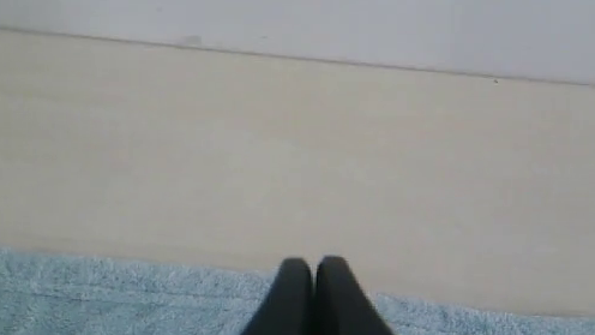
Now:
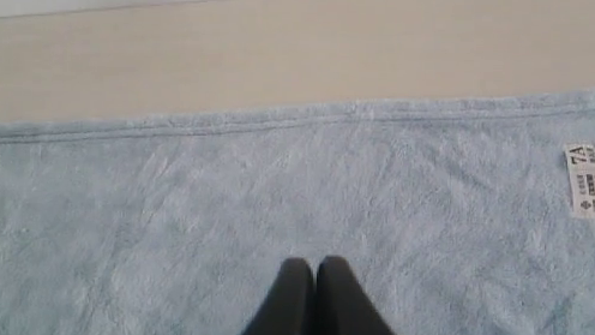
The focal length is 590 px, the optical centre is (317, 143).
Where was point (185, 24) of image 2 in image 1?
[58, 79]
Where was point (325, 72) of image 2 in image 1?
[250, 210]
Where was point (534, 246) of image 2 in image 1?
out of view
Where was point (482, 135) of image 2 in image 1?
out of view
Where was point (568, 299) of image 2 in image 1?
out of view
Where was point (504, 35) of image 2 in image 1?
[504, 194]
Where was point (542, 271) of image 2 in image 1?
out of view
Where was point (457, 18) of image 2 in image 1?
[442, 149]
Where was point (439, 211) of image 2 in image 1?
out of view
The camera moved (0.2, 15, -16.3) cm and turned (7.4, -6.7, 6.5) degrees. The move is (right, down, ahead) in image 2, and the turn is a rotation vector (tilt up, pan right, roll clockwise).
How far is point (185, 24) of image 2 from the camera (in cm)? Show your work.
In image 1: (58, 79)
Lens distortion: small
With the camera's turn undone = (58, 79) rotated by (-7.4, 6.7, -6.5) degrees = (136, 181)
Shift in y = 181 - 24 = 157 px
Pixels from centre = 181 - 143 = 38 px
Depth = (focal length * move down - pixels from centre * move ahead) / shift = (590 * 15 - 38 * (-16.3)) / 157 = (8850 - (-619.4)) / 157 = 9469.4 / 157 = 60.3 cm
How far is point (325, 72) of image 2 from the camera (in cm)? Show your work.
In image 1: (250, 210)
Lens distortion: small
With the camera's turn undone = (250, 210) rotated by (-7.4, 6.7, -6.5) degrees = (331, 292)
Shift in y = 292 - 72 = 220 px
Pixels from centre = 292 - 143 = 149 px
Depth = (focal length * move down - pixels from centre * move ahead) / shift = (590 * 15 - 149 * (-16.3)) / 220 = (8850 - (-2428.7)) / 220 = 11278.7 / 220 = 51.3 cm
